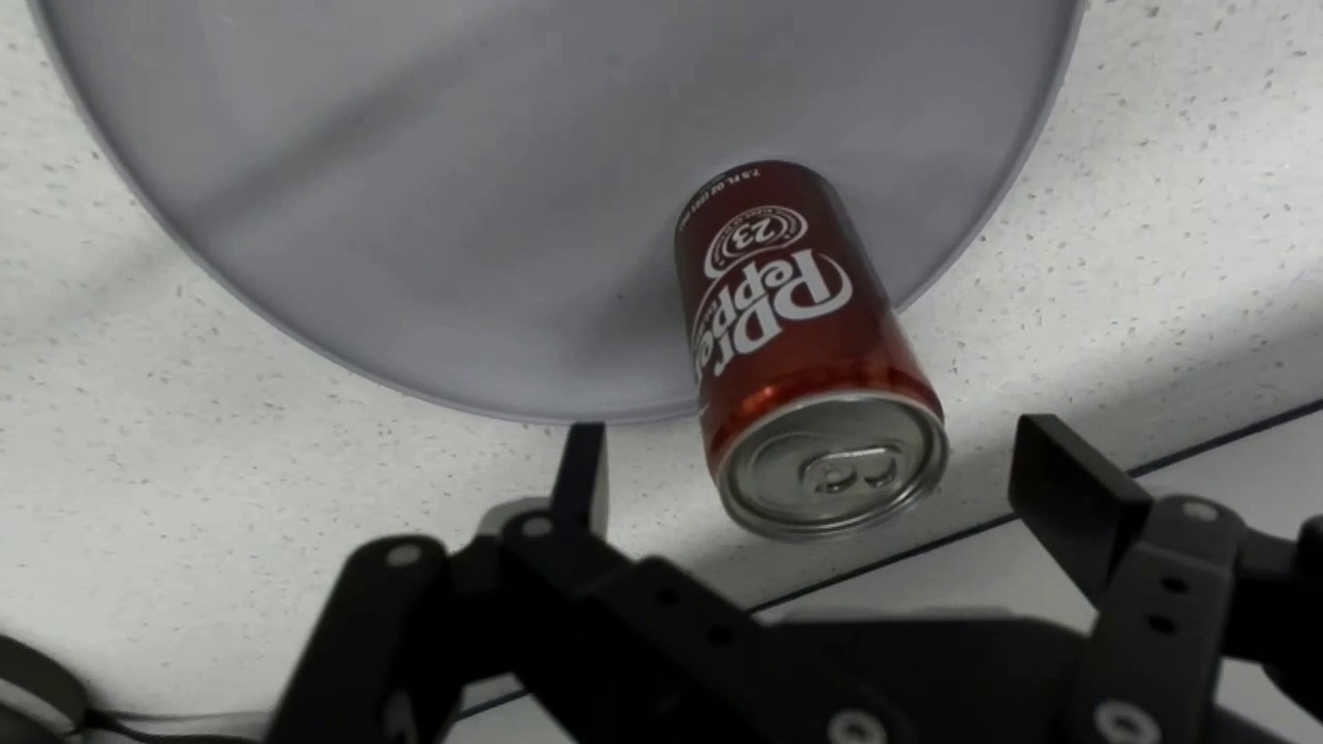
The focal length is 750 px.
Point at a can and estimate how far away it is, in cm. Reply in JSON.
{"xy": [820, 406], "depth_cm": 16.5}
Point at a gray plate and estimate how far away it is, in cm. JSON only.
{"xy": [420, 163], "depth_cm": 22.9}
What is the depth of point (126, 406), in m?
0.292
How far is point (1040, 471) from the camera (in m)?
0.149
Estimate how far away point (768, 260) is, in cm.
19.5
